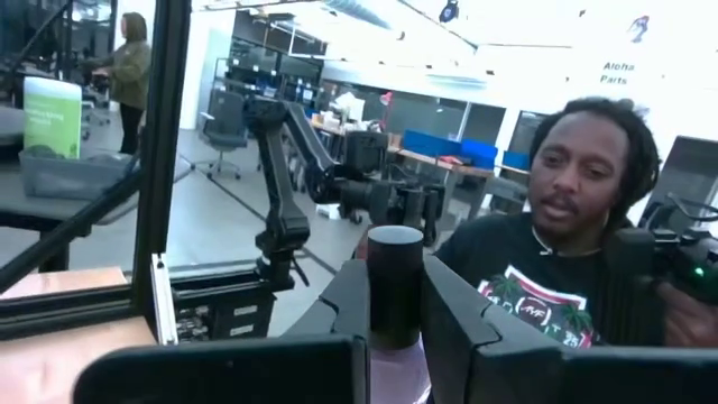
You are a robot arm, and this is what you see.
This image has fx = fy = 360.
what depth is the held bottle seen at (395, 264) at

95 mm

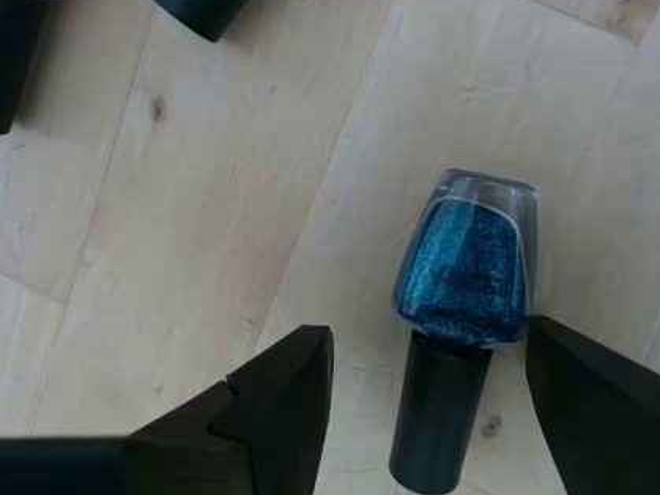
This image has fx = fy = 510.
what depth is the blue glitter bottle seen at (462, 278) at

86 mm

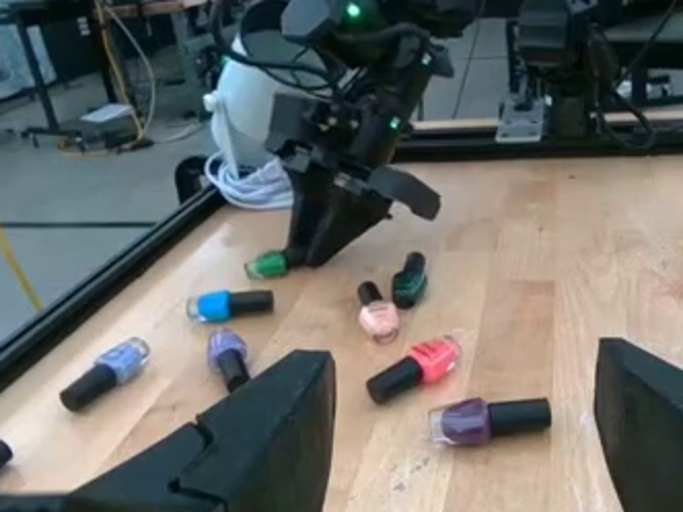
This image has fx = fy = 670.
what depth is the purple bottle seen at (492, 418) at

339 mm

